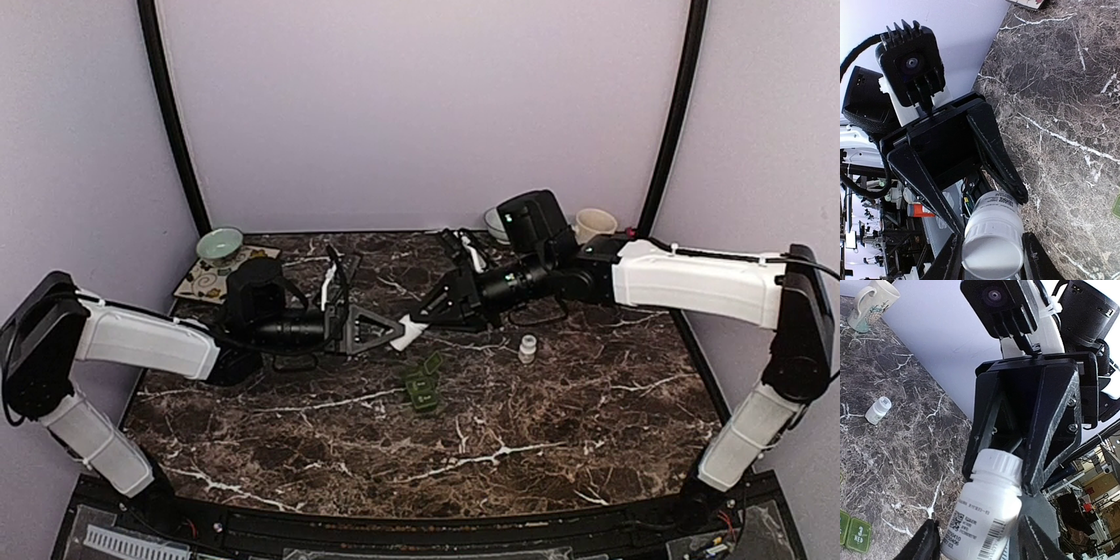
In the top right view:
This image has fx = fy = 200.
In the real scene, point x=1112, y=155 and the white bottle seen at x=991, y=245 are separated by 24 cm, point to point.
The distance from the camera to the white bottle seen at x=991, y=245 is 8 cm.
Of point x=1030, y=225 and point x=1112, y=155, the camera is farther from point x=1030, y=225.
